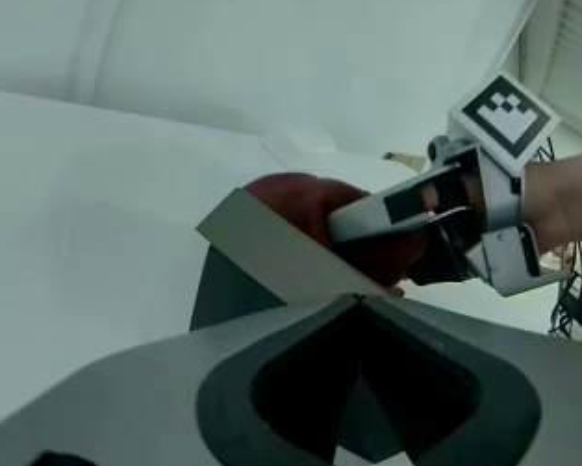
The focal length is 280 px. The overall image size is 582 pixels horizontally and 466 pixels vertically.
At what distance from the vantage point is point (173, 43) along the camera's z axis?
374 millimetres

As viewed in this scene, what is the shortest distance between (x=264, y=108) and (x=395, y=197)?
0.49 metres

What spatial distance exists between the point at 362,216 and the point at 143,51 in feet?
1.37

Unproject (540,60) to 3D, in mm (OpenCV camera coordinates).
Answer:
(3218, -2123, 2258)

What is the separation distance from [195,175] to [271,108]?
13.42 inches

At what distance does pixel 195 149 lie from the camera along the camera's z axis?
1.249 ft

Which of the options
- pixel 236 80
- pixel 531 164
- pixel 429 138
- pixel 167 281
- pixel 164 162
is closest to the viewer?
pixel 531 164

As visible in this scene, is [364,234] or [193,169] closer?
[364,234]

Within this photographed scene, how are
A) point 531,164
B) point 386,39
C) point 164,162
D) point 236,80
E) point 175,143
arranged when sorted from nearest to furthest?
point 531,164, point 164,162, point 175,143, point 236,80, point 386,39

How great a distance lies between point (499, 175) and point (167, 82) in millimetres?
489

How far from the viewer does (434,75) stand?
0.96 m

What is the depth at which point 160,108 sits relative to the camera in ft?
1.45

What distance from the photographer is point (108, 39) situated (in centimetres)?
31.6

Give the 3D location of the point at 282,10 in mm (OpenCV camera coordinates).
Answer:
(-34, -410, 424)

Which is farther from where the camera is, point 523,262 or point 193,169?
point 193,169

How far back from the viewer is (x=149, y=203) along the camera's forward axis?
270 millimetres

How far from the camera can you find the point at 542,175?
0.474ft

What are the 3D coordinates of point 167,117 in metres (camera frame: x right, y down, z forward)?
(-0.226, -0.192, 0.463)

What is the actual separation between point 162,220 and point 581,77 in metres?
4.65

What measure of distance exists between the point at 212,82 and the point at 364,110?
1.804 ft

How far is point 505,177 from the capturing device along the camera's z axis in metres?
0.14

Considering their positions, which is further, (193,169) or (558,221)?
(193,169)

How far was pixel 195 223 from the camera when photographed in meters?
0.28
